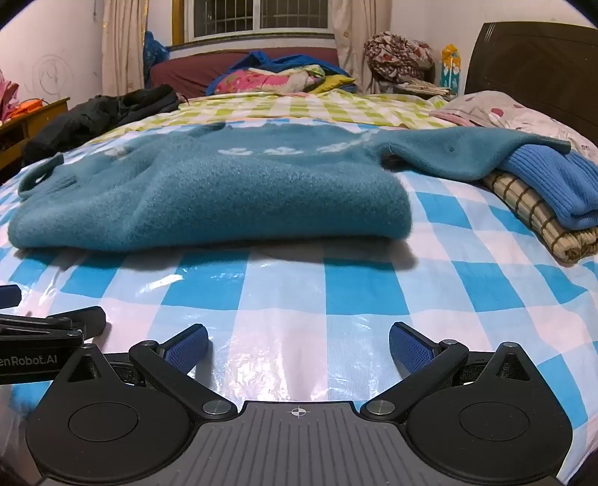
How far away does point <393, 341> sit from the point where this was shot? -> The camera is 0.141 m from point <393, 341>.
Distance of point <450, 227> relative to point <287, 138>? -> 0.296 m
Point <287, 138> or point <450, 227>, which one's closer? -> Point <450, 227> is closer.
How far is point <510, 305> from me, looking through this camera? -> 0.172 m from the camera.
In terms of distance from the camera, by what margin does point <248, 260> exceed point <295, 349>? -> Roughly 0.054 m.
